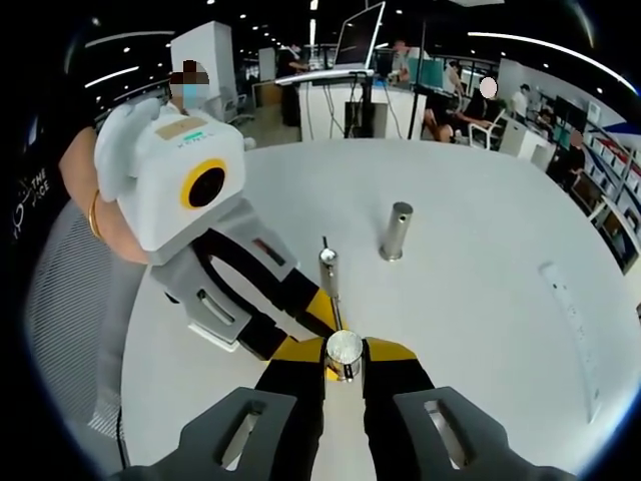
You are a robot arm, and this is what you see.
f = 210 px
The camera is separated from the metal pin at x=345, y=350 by 4.2 inches.
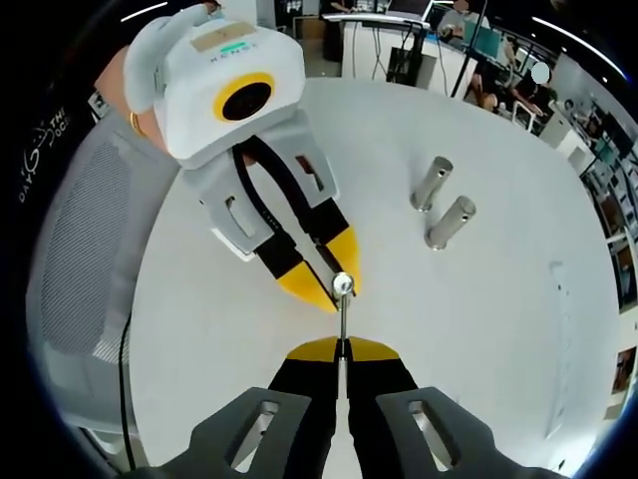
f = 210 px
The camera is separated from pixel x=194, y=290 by 6.8 inches.
